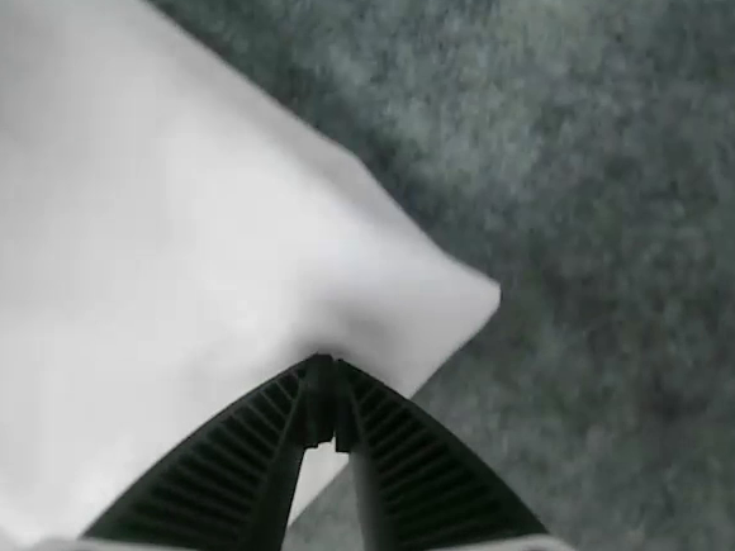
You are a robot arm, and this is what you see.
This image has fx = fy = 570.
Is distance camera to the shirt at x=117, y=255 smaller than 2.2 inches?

no

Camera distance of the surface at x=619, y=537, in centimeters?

15.1 centimeters

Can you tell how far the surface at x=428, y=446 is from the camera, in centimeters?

10.0 centimeters

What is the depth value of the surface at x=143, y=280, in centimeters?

12.7 centimeters

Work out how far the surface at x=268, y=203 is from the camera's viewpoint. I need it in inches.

4.9 inches

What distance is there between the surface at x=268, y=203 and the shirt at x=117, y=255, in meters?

0.035 meters

